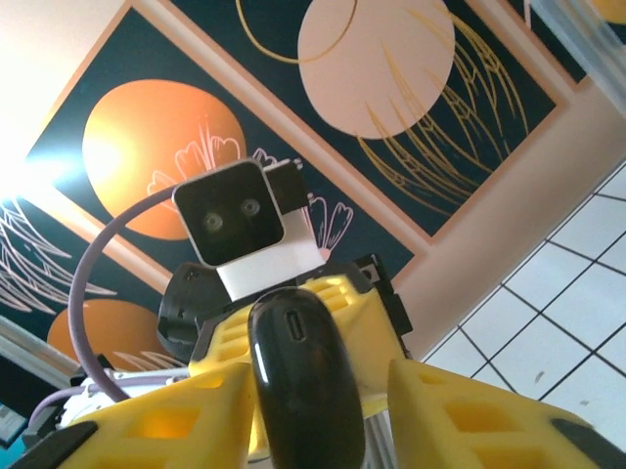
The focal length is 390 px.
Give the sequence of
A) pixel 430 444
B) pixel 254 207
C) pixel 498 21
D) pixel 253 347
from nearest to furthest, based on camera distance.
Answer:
1. pixel 430 444
2. pixel 253 347
3. pixel 254 207
4. pixel 498 21

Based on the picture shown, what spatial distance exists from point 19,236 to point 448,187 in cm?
74.5

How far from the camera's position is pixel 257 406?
9.3 cm

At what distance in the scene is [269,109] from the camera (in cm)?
62.5

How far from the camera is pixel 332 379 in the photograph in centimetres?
8.0

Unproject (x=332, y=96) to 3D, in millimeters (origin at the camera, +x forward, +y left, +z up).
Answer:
(627, -31, 232)

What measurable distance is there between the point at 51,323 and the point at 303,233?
2.324 feet

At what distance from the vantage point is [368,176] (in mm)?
665

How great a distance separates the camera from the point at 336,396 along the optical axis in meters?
0.079

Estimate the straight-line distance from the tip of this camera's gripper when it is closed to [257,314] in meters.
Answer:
0.022

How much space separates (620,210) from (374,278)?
0.546m

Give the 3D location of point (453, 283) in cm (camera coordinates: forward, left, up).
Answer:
(72.1, -26.3, -8.5)

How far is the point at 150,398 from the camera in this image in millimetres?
72

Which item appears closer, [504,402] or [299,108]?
[504,402]

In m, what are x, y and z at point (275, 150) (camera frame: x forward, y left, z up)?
(0.643, 0.062, 0.146)

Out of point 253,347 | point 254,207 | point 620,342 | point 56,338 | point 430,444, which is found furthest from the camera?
point 56,338

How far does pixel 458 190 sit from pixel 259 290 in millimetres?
579

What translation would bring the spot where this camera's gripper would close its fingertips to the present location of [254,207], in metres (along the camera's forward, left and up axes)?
(0.081, 0.028, 0.048)

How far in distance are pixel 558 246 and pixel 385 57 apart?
403 mm

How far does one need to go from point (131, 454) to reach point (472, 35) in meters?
0.723

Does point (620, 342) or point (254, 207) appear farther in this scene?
point (620, 342)

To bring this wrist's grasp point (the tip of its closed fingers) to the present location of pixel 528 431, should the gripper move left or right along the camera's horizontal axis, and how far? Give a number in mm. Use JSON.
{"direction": "right", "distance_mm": 31}

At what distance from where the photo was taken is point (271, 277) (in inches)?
7.53

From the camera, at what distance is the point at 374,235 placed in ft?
2.273

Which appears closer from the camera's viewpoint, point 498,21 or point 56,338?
point 498,21

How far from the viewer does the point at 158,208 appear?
2.147ft

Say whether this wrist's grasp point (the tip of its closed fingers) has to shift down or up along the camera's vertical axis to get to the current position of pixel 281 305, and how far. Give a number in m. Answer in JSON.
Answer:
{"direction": "up", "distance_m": 0.018}
